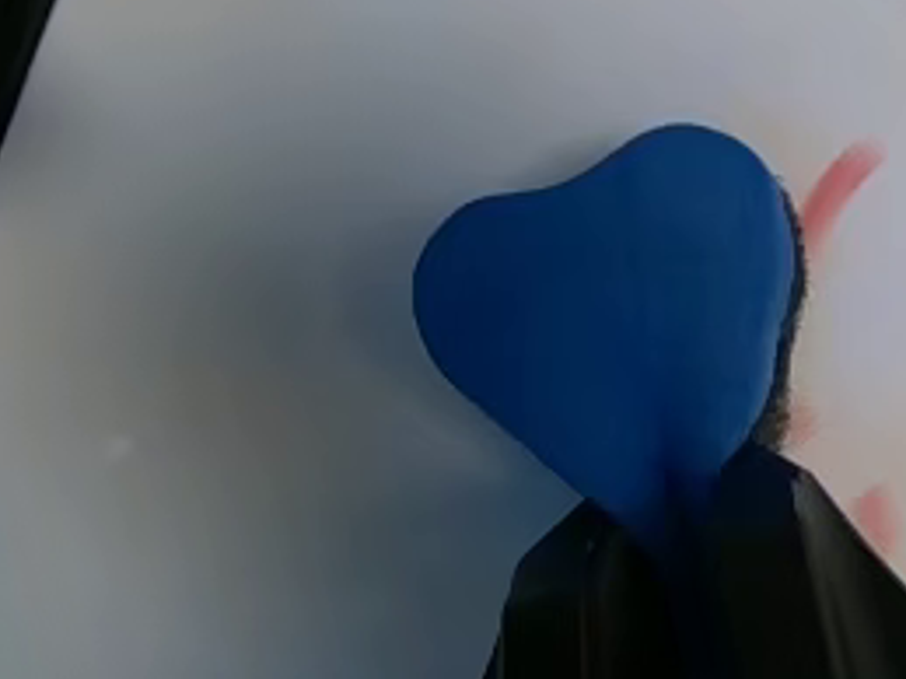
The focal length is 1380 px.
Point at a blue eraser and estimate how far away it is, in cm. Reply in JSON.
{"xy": [613, 295], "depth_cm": 12.6}
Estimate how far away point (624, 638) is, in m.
0.106
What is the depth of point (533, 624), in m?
0.107
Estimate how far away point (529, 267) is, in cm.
12.9
